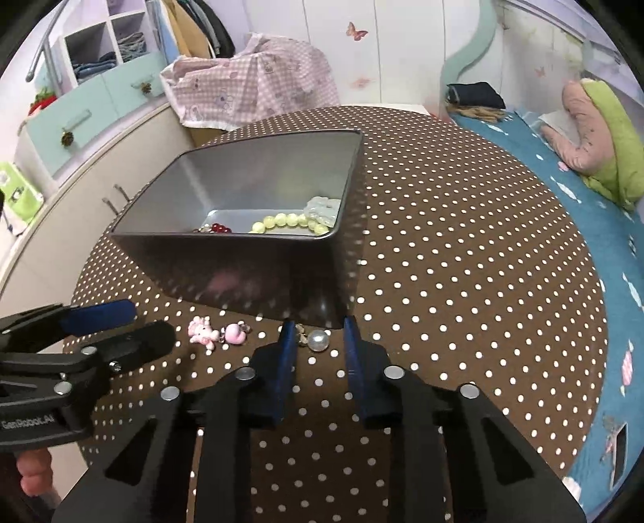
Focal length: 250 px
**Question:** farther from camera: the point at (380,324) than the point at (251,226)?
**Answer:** no

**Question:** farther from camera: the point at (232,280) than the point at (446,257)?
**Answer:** no

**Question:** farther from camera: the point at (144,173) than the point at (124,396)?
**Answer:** yes

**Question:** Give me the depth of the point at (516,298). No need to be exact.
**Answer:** 121mm

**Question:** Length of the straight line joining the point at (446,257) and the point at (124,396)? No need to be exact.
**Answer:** 247mm

